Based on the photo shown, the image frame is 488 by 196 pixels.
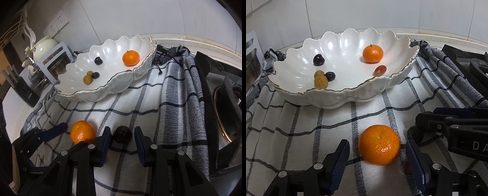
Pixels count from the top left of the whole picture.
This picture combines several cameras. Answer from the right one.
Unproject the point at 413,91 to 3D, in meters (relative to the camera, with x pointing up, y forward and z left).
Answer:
(0.011, 0.203, -0.076)

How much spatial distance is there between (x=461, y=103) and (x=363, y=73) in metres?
0.193

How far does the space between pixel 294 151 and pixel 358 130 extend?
0.318 ft

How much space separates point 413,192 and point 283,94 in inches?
7.45

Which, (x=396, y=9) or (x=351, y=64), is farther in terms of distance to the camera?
(x=396, y=9)

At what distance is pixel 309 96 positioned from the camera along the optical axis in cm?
13.0

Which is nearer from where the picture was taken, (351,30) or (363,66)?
(363,66)

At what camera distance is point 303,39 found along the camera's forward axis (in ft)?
1.114

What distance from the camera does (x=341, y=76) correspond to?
0.839 ft

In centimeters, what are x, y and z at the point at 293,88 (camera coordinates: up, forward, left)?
(1.9, 19.8, 12.9)

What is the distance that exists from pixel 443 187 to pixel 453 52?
28.4 cm

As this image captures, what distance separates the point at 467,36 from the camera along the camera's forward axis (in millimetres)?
373

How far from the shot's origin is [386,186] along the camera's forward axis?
0.362ft

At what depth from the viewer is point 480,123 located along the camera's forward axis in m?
0.064

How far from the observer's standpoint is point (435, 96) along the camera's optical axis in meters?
0.192

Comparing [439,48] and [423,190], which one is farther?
[439,48]

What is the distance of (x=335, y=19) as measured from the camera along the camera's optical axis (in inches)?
12.55
